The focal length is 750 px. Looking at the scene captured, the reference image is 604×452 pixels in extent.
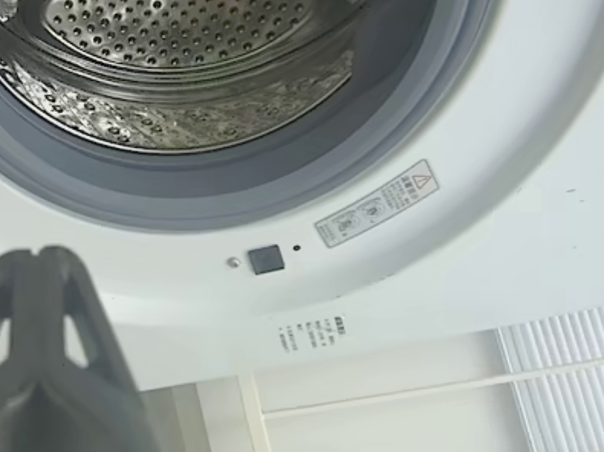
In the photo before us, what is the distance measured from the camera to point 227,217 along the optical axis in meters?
0.55

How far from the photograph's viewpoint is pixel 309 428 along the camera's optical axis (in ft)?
7.02

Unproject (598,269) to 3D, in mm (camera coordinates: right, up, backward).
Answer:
(189, -29, -588)

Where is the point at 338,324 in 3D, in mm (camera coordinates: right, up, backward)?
(24, -73, -590)

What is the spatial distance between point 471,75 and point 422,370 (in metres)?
1.68

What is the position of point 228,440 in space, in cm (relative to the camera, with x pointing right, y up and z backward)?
(-20.4, -61.0, -217.4)

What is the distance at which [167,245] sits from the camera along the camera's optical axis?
1.813 feet

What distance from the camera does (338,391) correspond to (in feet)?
7.01

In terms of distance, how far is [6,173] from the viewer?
49.5 centimetres

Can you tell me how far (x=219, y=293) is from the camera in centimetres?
58.1

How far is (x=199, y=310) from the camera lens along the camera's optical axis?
22.86 inches

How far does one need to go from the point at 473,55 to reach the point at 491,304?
0.614 ft

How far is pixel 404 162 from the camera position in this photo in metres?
0.54

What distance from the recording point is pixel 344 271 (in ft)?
1.89

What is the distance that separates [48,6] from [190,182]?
392 millimetres
